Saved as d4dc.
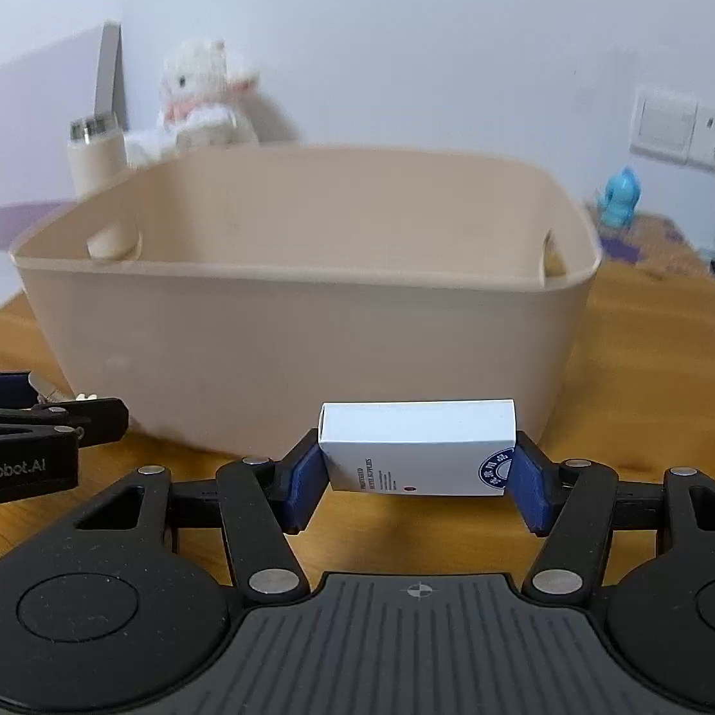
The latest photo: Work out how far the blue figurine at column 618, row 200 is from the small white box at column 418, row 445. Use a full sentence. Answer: distance from the blue figurine at column 618, row 200 to the small white box at column 418, row 445 is roughly 51.0 cm
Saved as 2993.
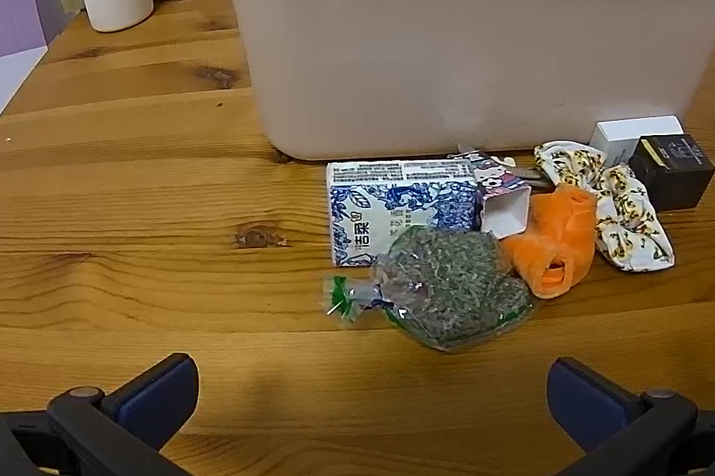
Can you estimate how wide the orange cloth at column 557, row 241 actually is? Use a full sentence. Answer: Edge to edge, the orange cloth at column 557, row 241 spans 3.7 cm.
